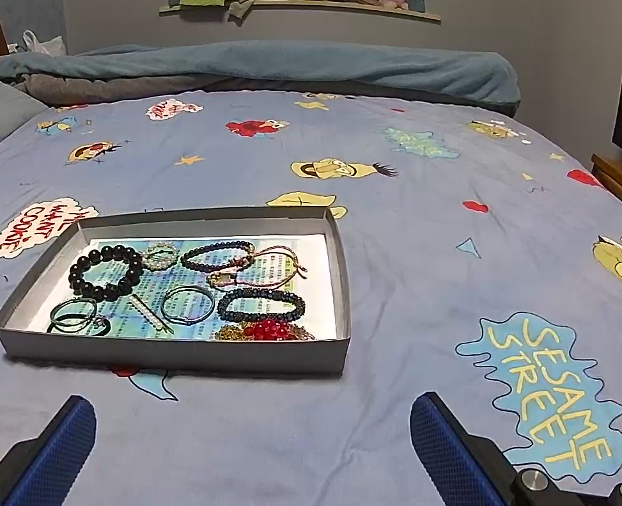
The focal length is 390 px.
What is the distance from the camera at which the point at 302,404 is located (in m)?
0.246

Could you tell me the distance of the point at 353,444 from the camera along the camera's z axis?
221 millimetres

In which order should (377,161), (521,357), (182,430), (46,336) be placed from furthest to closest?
(377,161) → (521,357) → (46,336) → (182,430)

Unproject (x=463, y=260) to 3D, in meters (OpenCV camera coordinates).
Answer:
(0.161, 0.005, 0.393)

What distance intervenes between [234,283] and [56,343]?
165 millimetres

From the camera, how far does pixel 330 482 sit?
0.197 metres

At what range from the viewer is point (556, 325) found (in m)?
0.309

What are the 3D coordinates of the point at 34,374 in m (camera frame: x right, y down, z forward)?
(-0.220, 0.095, 0.247)

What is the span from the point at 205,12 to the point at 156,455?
234.4cm

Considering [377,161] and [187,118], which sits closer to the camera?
[377,161]

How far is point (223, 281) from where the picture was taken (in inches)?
13.92

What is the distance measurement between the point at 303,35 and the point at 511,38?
1.279 meters

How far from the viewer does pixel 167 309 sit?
0.321m

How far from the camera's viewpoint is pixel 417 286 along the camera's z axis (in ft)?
1.166

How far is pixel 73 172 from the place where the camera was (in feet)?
1.970

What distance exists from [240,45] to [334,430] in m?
1.174

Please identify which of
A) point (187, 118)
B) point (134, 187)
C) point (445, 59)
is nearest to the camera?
point (134, 187)

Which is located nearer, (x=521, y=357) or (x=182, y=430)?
(x=182, y=430)

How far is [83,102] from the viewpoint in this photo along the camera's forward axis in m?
1.052

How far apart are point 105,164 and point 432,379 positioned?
63.3cm

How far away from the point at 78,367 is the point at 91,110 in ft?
3.153

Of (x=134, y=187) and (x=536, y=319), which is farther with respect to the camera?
(x=134, y=187)

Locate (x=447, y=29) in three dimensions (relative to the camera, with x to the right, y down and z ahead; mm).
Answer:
(855, -1323, 1970)
